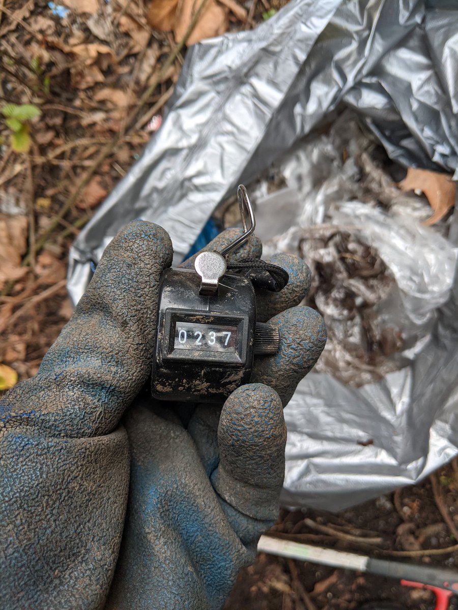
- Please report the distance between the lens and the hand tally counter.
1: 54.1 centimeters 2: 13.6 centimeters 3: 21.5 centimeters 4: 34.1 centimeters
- 3: 21.5 centimeters
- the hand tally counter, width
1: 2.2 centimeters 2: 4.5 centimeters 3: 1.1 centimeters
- 2: 4.5 centimeters
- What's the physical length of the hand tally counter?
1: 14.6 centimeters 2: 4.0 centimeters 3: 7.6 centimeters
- 3: 7.6 centimeters
